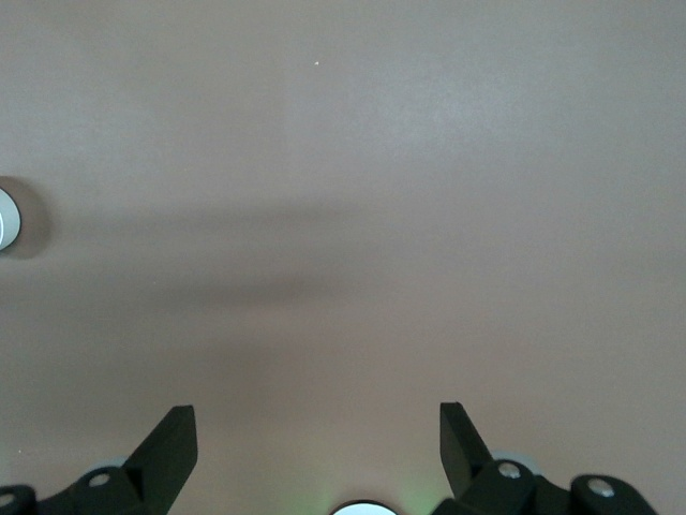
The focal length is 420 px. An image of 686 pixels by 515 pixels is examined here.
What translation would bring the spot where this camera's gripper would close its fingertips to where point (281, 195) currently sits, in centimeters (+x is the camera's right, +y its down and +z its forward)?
(-7.9, -14.8, 41.7)

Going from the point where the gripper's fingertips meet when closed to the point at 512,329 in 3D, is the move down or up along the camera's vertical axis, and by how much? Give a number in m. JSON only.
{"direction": "down", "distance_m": 0.045}

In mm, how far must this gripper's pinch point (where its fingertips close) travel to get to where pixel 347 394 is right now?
510

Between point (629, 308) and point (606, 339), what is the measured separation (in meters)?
0.056

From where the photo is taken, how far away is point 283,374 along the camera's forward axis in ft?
2.130

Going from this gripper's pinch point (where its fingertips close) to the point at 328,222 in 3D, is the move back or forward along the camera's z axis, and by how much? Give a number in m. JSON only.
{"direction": "forward", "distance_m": 0.423}

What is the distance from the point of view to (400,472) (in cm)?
68.1

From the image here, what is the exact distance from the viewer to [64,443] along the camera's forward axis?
0.702 m

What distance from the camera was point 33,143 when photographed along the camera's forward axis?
58.1 centimetres

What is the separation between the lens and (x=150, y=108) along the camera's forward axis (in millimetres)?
562

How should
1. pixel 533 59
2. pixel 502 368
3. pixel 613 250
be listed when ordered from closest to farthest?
pixel 533 59 < pixel 613 250 < pixel 502 368

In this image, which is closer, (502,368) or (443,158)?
(443,158)

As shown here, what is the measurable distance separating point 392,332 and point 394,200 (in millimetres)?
197

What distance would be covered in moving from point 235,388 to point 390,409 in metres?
0.249

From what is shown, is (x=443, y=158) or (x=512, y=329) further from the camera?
(x=512, y=329)

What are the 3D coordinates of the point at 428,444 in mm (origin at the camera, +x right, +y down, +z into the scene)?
(133, 299, 665)

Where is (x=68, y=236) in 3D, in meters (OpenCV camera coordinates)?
(-0.414, -0.034, 0.612)

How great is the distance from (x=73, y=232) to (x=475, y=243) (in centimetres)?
58.7

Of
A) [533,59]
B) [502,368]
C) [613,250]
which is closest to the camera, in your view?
[533,59]

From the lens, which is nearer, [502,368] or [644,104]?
[644,104]

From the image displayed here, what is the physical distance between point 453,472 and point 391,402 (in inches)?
21.45

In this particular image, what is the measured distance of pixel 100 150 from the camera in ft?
1.901

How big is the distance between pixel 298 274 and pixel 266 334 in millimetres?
110

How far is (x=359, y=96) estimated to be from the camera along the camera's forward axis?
54.3cm

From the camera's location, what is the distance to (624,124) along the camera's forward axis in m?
0.534

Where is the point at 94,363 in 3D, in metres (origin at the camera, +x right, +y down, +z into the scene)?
(-0.404, 0.167, 0.662)

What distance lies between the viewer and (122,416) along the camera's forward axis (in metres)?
0.683
